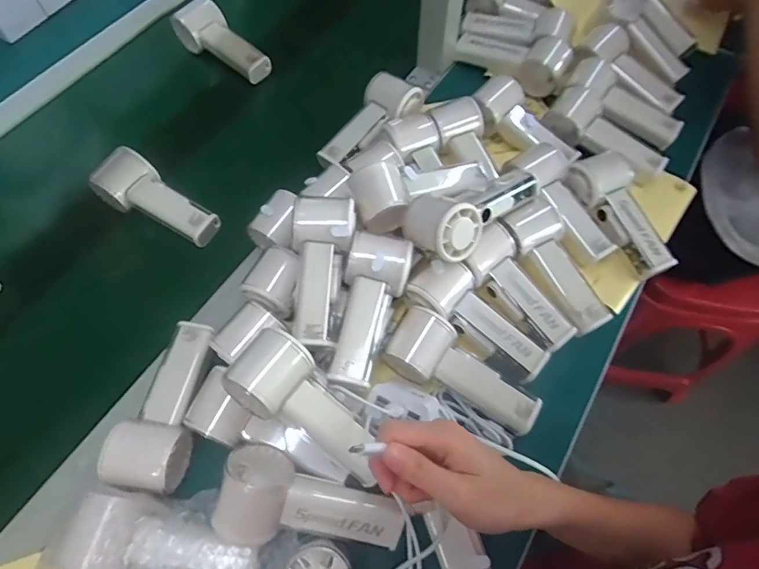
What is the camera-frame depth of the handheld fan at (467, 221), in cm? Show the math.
Edges: (402, 227), (537, 191)
Real size across the view ≈ 14.5 cm
Size in the image = √((537 − 402)² + (227 − 191)²) = 140 px
Focal length ≈ 460 px
Depth = focal length × real size / size in the image = 460 × 14.5 / 140 = 47.6 cm
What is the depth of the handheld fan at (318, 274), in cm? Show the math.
Edges: (325, 198), (319, 346)
Real size across the view ≈ 14.3 cm
Size in the image = √((325 − 319)² + (346 − 198)²) = 148 px
Depth = focal length × real size / size in the image = 460 × 14.3 / 148 = 44.4 cm
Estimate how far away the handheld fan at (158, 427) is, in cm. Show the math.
Edges: (180, 321), (138, 490)
Real size across the view ≈ 16.0 cm
Size in the image = √((180 − 138)² + (490 − 321)²) = 174 px
Depth = focal length × real size / size in the image = 460 × 16.0 / 174 = 42.3 cm
